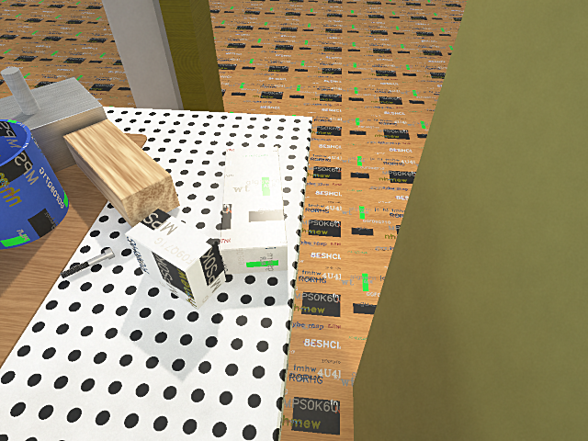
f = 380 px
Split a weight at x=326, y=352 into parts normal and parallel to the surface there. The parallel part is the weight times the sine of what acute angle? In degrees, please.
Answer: 0°
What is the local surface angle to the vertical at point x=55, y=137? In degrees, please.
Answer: 0°
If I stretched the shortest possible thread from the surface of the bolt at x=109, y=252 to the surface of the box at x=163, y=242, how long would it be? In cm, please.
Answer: 3 centimetres
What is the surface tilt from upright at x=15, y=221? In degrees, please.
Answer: 1°
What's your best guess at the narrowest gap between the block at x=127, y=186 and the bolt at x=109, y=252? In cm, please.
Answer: 3 centimetres
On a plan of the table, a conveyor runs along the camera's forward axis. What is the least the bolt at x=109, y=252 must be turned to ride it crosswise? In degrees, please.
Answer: 36°
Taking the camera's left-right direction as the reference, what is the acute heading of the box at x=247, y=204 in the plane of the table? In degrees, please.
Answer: 85°
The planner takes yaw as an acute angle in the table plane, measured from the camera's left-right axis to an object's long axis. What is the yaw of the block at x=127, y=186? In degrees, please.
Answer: 47°
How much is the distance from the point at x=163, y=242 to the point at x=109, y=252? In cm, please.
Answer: 8 centimetres
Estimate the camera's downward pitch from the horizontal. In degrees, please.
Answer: 46°
